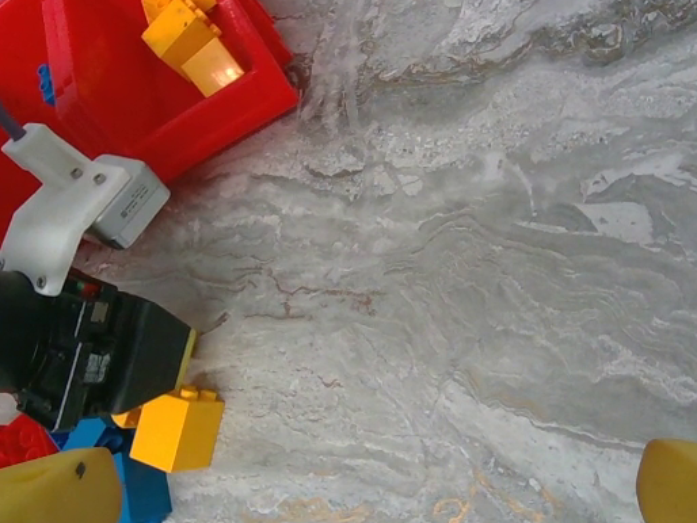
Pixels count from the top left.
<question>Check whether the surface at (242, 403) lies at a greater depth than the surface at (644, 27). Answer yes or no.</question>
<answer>yes</answer>
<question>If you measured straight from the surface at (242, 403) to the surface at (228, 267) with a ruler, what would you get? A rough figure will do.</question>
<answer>9 cm</answer>
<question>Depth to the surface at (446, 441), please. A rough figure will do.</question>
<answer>26 cm</answer>
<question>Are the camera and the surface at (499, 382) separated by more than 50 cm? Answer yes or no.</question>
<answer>no</answer>
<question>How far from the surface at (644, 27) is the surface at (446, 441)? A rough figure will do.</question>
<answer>23 cm</answer>
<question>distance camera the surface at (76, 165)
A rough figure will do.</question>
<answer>27 cm</answer>
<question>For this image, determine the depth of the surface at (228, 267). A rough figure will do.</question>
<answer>34 cm</answer>
